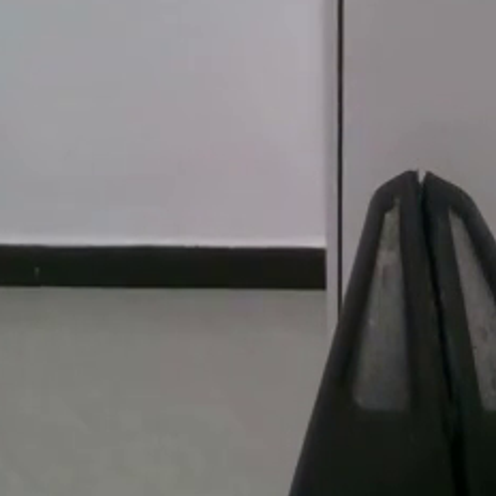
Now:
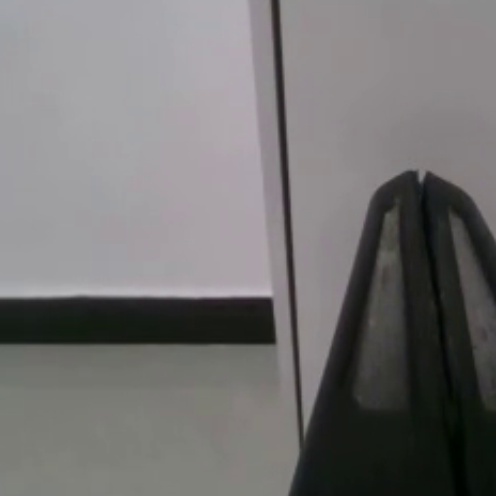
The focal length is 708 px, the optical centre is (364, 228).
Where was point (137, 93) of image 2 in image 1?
[205, 71]
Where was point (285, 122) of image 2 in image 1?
[350, 81]
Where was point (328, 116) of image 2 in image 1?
[379, 77]
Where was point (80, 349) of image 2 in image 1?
[142, 291]
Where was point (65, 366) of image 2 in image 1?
[131, 304]
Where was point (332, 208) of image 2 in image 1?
[379, 143]
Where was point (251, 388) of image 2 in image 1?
[288, 321]
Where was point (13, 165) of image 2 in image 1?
[100, 131]
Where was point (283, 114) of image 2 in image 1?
[349, 75]
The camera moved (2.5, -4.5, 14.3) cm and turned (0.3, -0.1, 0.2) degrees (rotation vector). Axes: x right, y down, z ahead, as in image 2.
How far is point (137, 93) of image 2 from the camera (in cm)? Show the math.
In image 1: (205, 71)
Lens distortion: small
With the camera's turn undone = (205, 71) rotated by (-0.3, 0.1, -0.2) degrees = (206, 75)
Shift in x = 206 − 137 = 69 px
Pixels from centre = 206 − 364 = -158 px
Depth = (focal length × move right − pixels from centre × move ahead) / shift = (708 × 2.5 − (-158) × 14.3) / 69 = (1770 − (-2259.4)) / 69 = 4029.4 / 69 = 58.4 cm
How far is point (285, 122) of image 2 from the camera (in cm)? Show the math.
In image 1: (350, 81)
Lens distortion: small
With the camera's turn undone = (350, 81) rotated by (-0.3, 0.1, -0.2) degrees = (351, 85)
Shift in x = 351 − 285 = 66 px
Pixels from centre = 351 − 364 = -13 px
Depth = (focal length × move right − pixels from centre × move ahead) / shift = (708 × 2.5 − (-13) × 14.3) / 66 = (1770 − (-185.9)) / 66 = 1955.9 / 66 = 29.6 cm
